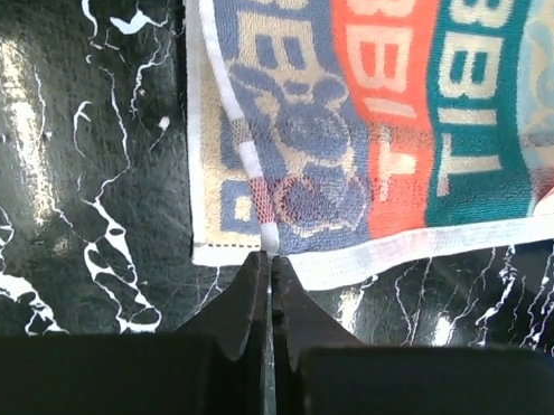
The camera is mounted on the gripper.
The spot at (229, 199) is at a depth of 0.249 m.
From the viewpoint of this photo, the spot at (75, 55) is 0.196 m away.
The distance from the camera to the spot at (229, 72) comes out to 0.216 m.
In camera coordinates, the spot at (217, 301) has a depth of 0.099 m.
Measured point to point, the spot at (229, 199) and the spot at (433, 357) are 0.220 m apart.
Measured in 3D, the distance from the spot at (229, 72) to the spot at (75, 55) is 0.071 m.
The depth at the spot at (516, 248) is 0.344 m.
The estimated depth of the spot at (384, 160) from the camera is 0.240 m.
